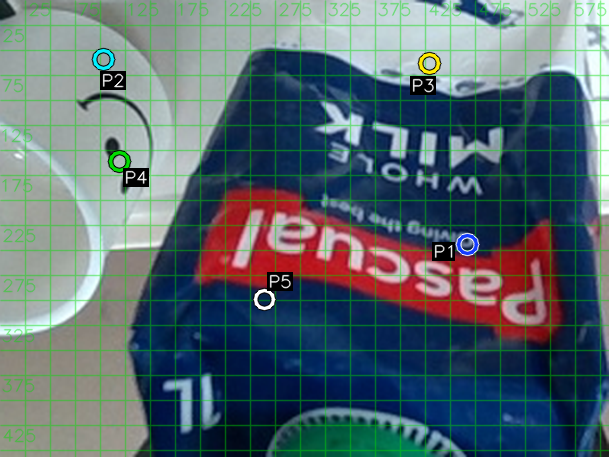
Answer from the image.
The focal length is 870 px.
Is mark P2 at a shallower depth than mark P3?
no
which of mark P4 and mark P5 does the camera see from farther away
mark P4
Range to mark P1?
around 13.7 centimetres
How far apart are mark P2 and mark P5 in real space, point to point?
around 21.9 centimetres
